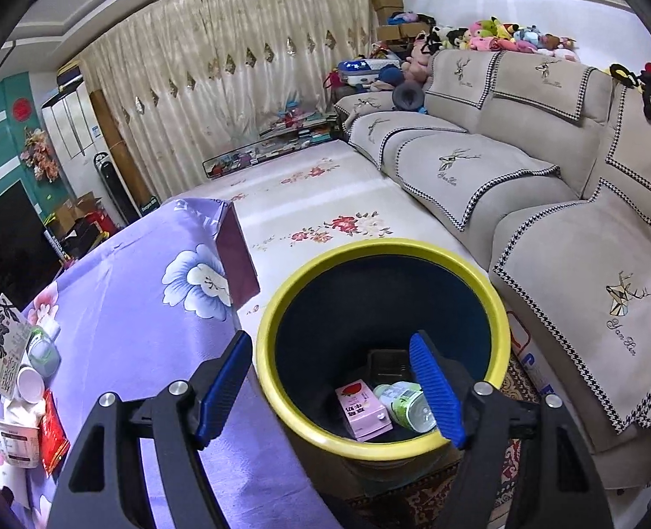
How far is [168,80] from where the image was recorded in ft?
5.818

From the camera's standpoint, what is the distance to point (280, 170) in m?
1.915

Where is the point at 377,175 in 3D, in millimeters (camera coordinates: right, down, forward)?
(305, -527, 1500)

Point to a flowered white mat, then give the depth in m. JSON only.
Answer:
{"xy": [333, 201], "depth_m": 1.368}

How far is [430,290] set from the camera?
295mm

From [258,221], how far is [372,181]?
67.8cm

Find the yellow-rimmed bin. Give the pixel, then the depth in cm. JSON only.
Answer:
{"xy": [285, 288], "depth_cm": 27.8}

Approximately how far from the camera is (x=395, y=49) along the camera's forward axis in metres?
1.727

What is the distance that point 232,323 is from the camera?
24.3cm

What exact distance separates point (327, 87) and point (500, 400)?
2801mm

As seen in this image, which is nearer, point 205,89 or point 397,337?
point 397,337

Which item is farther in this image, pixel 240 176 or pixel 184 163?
pixel 184 163

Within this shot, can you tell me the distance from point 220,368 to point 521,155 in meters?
1.219

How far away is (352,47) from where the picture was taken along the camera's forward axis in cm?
198.1

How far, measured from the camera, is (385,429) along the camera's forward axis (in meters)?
0.275

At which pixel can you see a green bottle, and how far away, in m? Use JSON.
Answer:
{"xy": [404, 407], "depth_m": 0.252}

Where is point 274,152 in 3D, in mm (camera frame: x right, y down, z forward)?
(-452, -994, 2177)

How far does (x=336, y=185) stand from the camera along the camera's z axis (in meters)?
1.509

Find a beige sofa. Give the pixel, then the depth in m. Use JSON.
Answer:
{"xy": [527, 193], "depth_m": 0.658}

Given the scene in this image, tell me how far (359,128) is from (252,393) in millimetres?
1761

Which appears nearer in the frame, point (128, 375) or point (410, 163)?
point (128, 375)

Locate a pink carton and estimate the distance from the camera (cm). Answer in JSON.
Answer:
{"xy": [363, 409], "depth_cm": 30.1}
